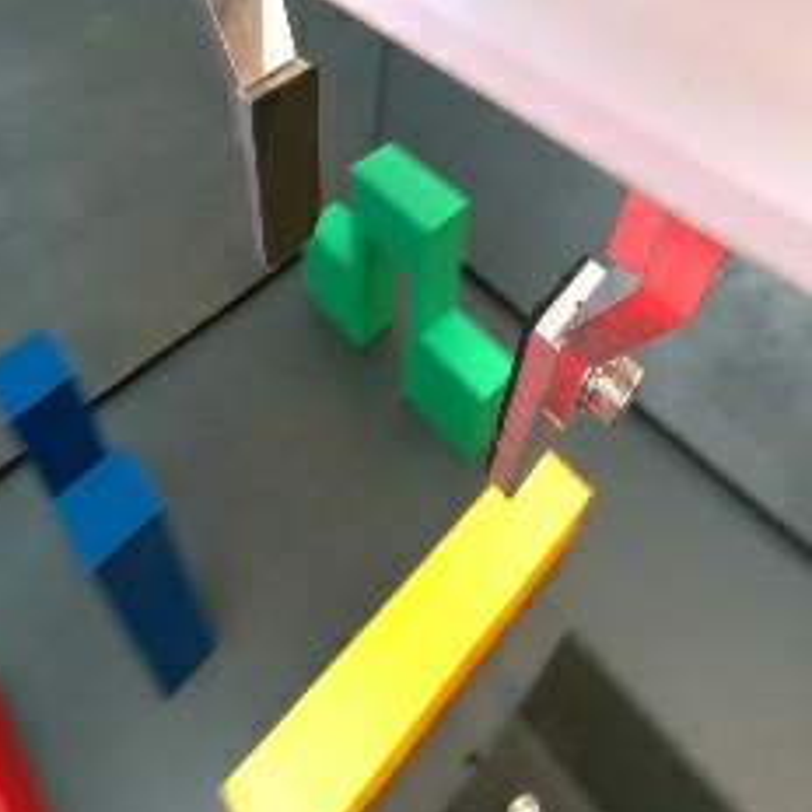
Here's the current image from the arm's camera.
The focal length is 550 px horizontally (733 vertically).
What is the longest measurement of the navy block seen at (117, 523), in cm? Just the number. 9.7
